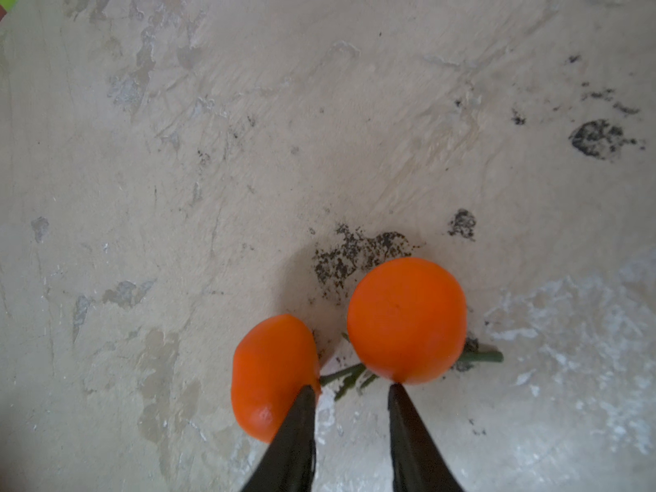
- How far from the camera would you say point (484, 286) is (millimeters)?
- About 111 mm.
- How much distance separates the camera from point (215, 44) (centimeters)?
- About 17.1 cm.
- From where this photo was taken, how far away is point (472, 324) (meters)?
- About 0.112 m.
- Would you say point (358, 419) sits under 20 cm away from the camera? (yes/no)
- Yes.
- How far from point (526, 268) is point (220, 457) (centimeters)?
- About 17.0 cm.
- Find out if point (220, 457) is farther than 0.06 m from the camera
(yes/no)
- Yes.
